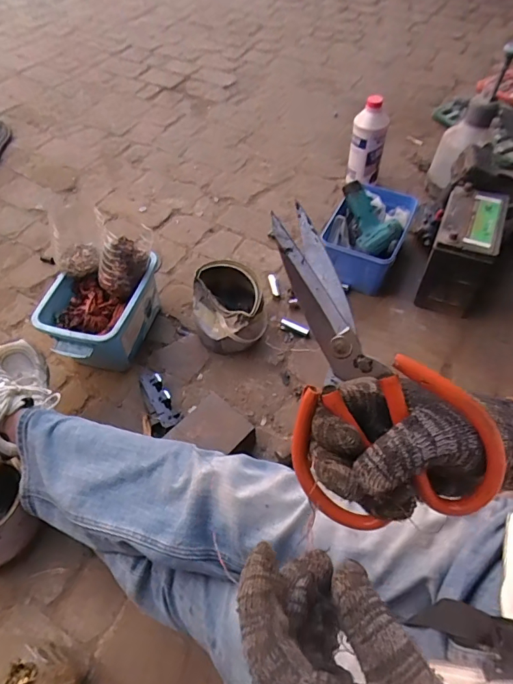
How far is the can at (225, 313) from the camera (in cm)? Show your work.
Endpoints: (225, 259), (225, 354)
Actual span ≈ 20.9 cm
Span in the image = 354 − 259 = 95 px
Focal length ≈ 440 px
Depth = focal length × actual span ÷ span in the image = 440 × 20.9 ÷ 95 = 96.8 cm
